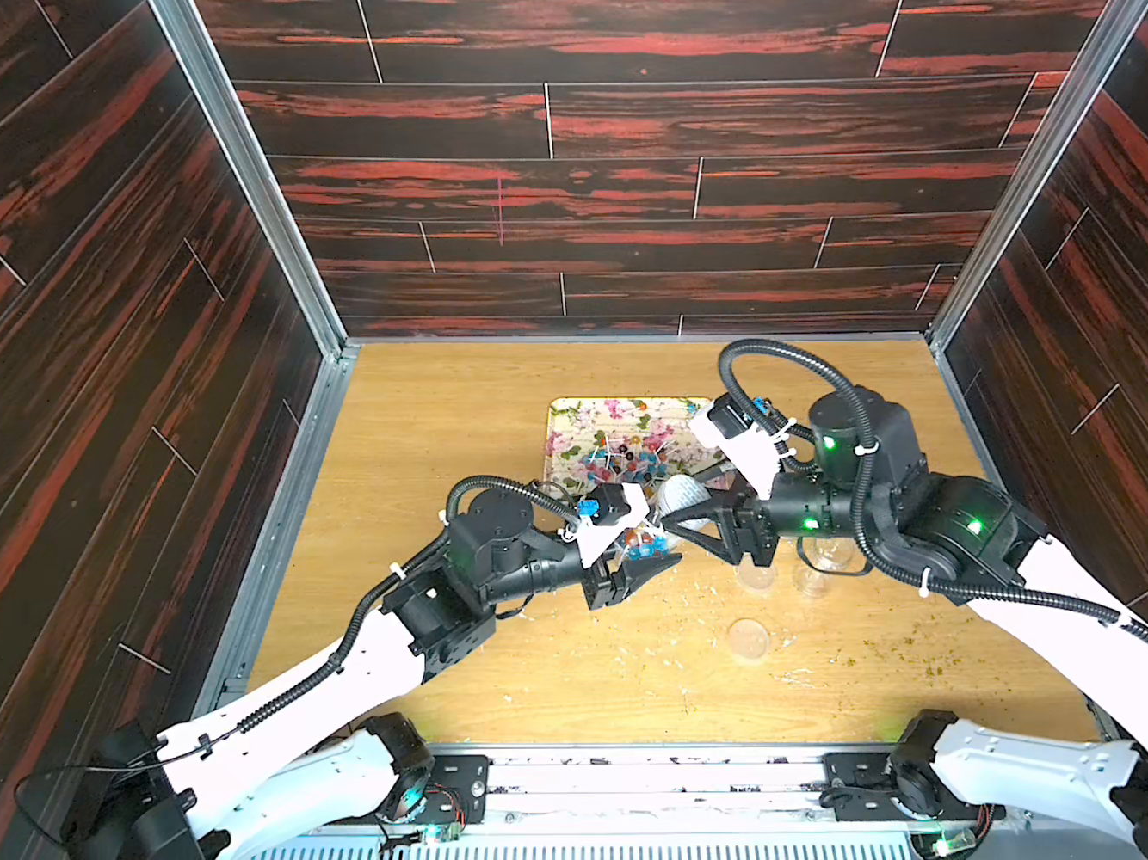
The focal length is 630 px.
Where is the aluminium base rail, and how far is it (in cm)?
(581, 802), 75.1 cm
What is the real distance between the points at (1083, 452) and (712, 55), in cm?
74.9
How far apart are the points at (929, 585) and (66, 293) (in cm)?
84.3
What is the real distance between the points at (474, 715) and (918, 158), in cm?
101.4
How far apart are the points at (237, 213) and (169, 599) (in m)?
0.56
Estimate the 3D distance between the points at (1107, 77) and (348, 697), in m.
1.15
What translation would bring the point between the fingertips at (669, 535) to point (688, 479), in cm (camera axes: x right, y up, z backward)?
1.4, 6.4, 4.2
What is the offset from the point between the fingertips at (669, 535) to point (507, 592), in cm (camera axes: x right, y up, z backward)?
-16.0, -3.7, 7.5
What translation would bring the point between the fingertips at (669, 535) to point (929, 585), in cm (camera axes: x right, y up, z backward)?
16.5, 1.0, 21.4
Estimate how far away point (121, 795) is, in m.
0.44
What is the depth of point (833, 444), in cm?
46.3
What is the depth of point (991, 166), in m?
0.97
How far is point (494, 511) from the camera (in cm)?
54.8
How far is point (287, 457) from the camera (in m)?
1.10
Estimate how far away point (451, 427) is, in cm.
109.7
